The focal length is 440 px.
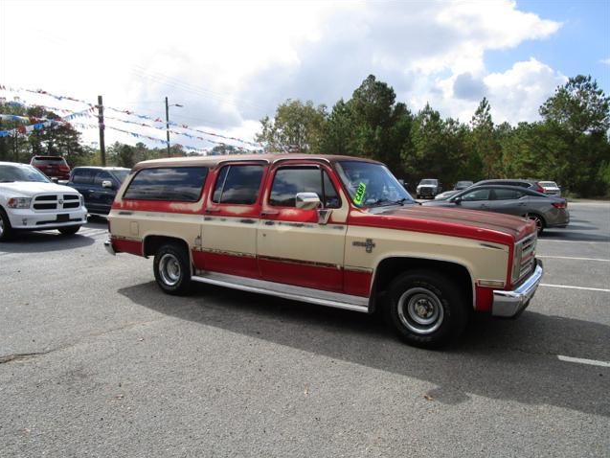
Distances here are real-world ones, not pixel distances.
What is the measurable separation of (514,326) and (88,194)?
44.4 feet

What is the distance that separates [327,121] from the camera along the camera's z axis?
50.4 metres

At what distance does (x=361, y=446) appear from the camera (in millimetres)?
2821

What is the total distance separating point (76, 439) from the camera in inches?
113

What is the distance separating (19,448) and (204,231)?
328 cm

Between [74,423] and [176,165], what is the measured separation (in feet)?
12.7

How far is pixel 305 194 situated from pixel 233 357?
176 cm

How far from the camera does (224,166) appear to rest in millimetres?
5753

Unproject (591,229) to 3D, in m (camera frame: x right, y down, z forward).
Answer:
(9.97, 0.02, 15.43)

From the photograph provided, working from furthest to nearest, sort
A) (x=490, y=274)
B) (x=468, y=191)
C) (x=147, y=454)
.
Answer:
(x=468, y=191) > (x=490, y=274) > (x=147, y=454)

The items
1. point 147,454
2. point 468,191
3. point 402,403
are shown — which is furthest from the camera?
point 468,191

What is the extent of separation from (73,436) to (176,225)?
339 cm

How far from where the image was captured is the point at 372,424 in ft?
10.1

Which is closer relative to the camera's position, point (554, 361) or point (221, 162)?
point (554, 361)

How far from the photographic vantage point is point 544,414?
323 centimetres

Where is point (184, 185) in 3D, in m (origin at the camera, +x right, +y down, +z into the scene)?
(-1.65, -0.60, 6.06)

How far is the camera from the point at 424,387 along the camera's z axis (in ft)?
11.9

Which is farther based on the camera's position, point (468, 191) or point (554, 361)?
point (468, 191)

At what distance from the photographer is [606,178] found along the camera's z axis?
46.7 meters

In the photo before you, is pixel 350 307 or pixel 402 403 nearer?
pixel 402 403

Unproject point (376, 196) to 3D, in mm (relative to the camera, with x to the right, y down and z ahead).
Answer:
(834, -373, 5142)

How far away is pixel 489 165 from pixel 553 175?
18.5m

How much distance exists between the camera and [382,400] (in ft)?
11.1
